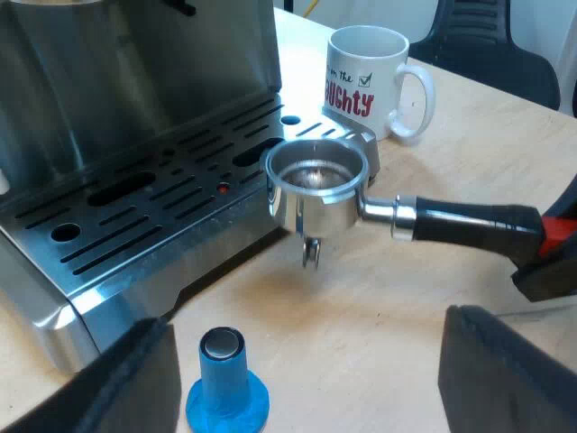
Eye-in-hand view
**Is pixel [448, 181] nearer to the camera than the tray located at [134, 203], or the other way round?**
the tray located at [134, 203]

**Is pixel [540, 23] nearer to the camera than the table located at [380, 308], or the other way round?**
the table located at [380, 308]

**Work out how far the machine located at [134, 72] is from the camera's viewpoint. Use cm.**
42.8cm

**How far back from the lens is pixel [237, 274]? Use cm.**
43.3cm

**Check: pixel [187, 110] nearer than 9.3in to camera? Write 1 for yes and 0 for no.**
0

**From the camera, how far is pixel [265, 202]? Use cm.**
42.1cm

